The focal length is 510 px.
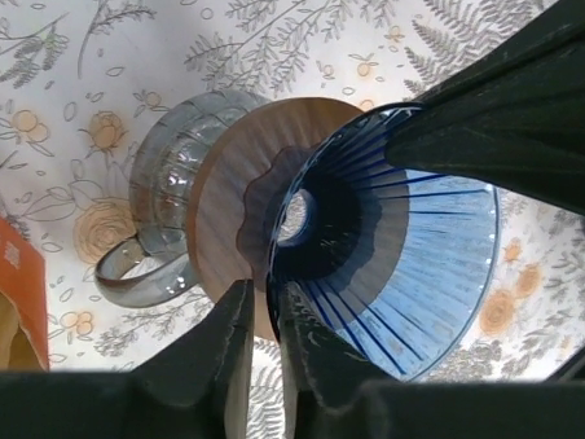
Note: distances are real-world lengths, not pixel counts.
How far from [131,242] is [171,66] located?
0.317 ft

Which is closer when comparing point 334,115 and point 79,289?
point 334,115

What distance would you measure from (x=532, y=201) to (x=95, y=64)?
354 mm

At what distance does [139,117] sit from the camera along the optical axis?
0.874ft

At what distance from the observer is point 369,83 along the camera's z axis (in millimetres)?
330

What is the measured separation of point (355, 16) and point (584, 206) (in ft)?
0.68

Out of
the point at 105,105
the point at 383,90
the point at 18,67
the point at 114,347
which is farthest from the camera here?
the point at 383,90

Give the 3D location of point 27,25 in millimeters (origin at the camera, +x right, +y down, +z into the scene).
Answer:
(-126, -92, 234)

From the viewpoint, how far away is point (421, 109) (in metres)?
0.16

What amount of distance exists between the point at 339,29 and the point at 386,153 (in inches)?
6.73

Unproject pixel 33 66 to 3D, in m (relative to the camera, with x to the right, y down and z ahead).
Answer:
(-0.126, -0.074, 0.238)

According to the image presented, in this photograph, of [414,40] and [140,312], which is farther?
[414,40]

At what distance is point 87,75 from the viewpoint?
25.1cm

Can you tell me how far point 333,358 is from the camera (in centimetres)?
9.1

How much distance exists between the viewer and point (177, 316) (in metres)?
0.30

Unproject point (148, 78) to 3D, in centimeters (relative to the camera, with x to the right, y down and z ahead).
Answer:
(-7.7, -7.5, 26.5)

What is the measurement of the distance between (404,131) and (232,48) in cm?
15.7

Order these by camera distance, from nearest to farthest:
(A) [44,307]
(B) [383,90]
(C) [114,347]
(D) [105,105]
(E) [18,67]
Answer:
(A) [44,307], (E) [18,67], (D) [105,105], (C) [114,347], (B) [383,90]

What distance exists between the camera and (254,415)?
33.9 centimetres

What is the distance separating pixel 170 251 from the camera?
0.796ft

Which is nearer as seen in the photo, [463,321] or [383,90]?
[463,321]

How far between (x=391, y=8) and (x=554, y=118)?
21.9 centimetres

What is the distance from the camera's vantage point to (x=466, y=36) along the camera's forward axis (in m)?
0.36
